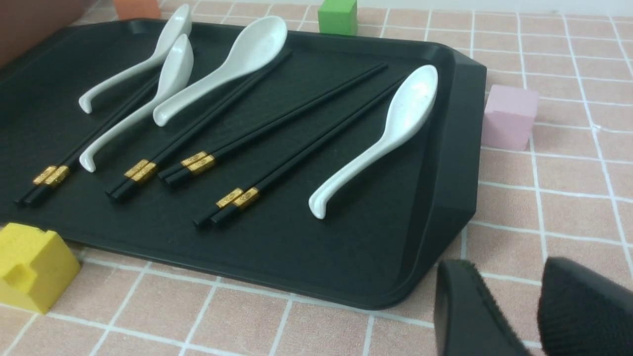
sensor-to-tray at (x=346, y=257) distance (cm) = 27.9
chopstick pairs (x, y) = (x=309, y=147)
